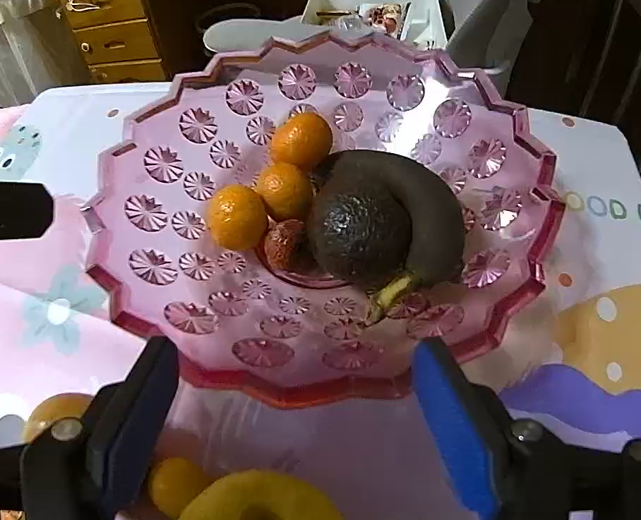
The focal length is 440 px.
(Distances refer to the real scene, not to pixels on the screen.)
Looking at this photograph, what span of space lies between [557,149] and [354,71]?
0.183m

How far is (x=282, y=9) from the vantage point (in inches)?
53.54

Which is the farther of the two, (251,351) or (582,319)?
(582,319)

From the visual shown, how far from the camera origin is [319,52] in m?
0.304

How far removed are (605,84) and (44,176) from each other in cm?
78.4

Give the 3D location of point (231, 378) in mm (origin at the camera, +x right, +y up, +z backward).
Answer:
(-35, -49, -169)

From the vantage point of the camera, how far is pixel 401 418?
0.219 m

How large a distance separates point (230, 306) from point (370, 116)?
17.6cm

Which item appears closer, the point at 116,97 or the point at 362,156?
the point at 362,156

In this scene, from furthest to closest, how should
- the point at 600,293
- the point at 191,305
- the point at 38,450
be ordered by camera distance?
the point at 600,293
the point at 191,305
the point at 38,450

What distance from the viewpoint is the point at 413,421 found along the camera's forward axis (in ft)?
0.713

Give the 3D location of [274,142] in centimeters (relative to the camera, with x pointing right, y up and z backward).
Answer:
(-3.1, 7.8, -28.2)

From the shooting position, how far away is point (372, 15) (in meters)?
0.726

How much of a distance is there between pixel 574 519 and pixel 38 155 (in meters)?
0.526

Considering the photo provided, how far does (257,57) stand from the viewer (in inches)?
11.82

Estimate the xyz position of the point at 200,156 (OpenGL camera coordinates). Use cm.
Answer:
(-8.5, 7.2, -29.1)

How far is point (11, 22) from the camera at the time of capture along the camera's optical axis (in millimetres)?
972

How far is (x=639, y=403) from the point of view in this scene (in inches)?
7.97

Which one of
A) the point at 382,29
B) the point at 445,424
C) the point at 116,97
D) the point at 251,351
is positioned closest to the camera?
the point at 445,424

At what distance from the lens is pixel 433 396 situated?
104 mm

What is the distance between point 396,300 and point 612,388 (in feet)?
0.498

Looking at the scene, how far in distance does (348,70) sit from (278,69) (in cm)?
5.4
